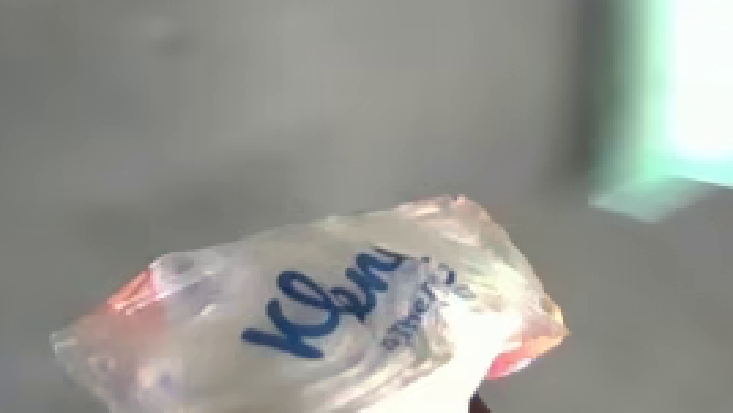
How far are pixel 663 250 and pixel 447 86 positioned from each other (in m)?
0.066

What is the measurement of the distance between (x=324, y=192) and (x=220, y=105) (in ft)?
0.090

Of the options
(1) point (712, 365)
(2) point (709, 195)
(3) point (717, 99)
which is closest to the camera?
(3) point (717, 99)

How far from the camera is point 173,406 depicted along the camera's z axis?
2.76 inches

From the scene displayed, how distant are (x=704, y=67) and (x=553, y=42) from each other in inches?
1.17

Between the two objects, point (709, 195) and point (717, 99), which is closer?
point (717, 99)

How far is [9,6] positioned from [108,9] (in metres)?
0.016

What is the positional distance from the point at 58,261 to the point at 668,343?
136 mm

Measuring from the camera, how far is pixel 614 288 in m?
0.200

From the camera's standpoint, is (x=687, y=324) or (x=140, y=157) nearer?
(x=140, y=157)

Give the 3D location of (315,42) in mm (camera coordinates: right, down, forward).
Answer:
(-9, -30, 159)

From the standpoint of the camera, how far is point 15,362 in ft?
0.555

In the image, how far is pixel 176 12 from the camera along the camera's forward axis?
0.491 ft

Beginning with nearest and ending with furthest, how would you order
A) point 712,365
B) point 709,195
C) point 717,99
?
1. point 717,99
2. point 709,195
3. point 712,365

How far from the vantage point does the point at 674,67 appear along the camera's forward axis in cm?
15.2

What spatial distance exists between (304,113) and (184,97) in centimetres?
2.2

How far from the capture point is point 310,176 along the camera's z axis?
6.69 inches

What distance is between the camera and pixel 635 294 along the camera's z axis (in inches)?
7.97

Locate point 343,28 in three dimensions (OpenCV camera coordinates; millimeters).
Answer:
(-4, -32, 159)

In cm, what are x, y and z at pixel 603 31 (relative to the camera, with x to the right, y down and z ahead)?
(4.5, -3.3, 16.8)

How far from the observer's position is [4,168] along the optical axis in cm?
15.3

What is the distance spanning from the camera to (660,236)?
7.77 inches
